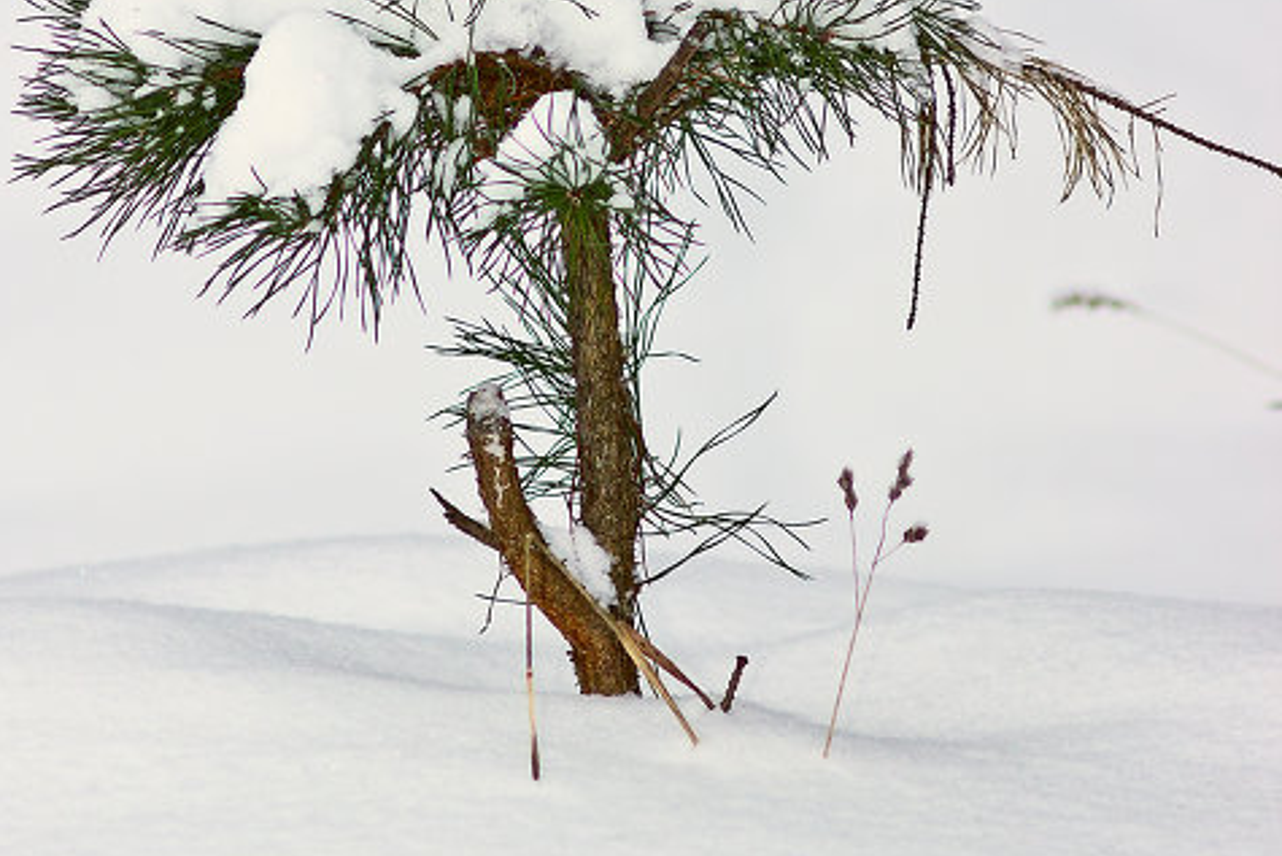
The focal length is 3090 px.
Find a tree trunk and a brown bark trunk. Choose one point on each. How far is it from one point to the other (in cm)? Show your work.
Tree trunk: at (535, 552), depth ≈ 115.2 cm
Brown bark trunk: at (605, 403), depth ≈ 117.3 cm
Gap in the image plane ≈ 6.0 cm
Depth gap = 117.3 - 115.2 = 2.1 cm
Total distance = √(gap in the image plane² + depth gap²) = √(6.0² + 2.1²) = 6.4 cm
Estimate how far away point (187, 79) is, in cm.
111.6
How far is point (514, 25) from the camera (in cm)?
111.8
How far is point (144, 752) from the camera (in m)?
1.108
